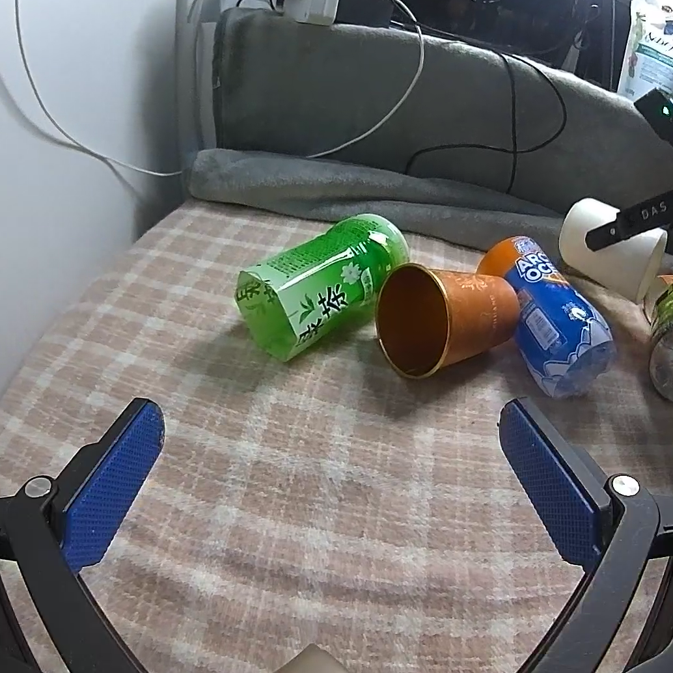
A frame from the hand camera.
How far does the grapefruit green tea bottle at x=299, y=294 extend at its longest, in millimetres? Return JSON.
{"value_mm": 123}
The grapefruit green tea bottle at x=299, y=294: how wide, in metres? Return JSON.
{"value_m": 0.055}
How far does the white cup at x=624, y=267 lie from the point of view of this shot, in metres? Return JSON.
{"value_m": 0.276}
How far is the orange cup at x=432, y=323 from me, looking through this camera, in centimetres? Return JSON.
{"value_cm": 27.5}
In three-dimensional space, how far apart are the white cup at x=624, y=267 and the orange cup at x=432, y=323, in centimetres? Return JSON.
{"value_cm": 18.3}
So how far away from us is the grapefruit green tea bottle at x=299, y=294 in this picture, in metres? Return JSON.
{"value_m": 0.226}
